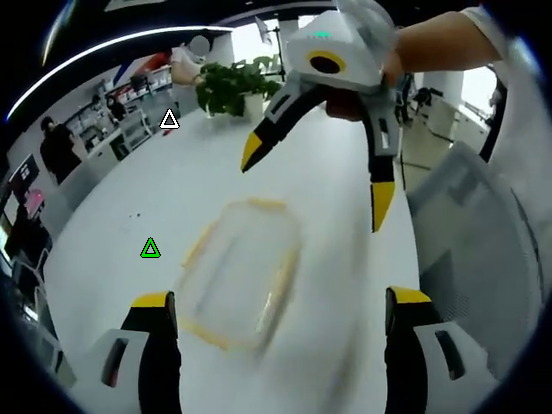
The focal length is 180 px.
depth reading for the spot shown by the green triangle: 0.290 m
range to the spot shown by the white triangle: 1.894 m
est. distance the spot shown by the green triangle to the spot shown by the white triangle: 2.382 m
